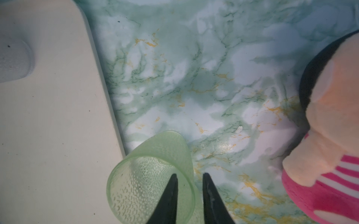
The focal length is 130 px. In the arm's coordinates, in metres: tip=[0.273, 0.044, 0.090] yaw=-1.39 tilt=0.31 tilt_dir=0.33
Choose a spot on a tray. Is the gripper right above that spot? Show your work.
Tray: at (49, 116)
Where the gripper would land: (190, 136)
Gap right in the image ~ -0.200 m
Gap up in the image ~ 0.026 m
Image right, in the arm's axes = (cos(yaw), sin(yaw)) = (cos(-1.39), sin(-1.39)) = (0.180, -0.984)
Image up, in the arm's axes = (-sin(yaw), cos(yaw)) = (0.984, 0.180)
Move = gap right * image right + gap up * image up = -0.200 * (0.180, -0.984) + 0.026 * (0.984, 0.180) = (-0.010, 0.201) m
Goal = tip + move = (0.273, 0.044) + (-0.010, 0.201) = (0.263, 0.245) m
Length of the move = sqrt((-0.010)**2 + 0.201**2) = 0.201 m
Lined up (within 0.02 m)? 0.201 >= 0.02, so no
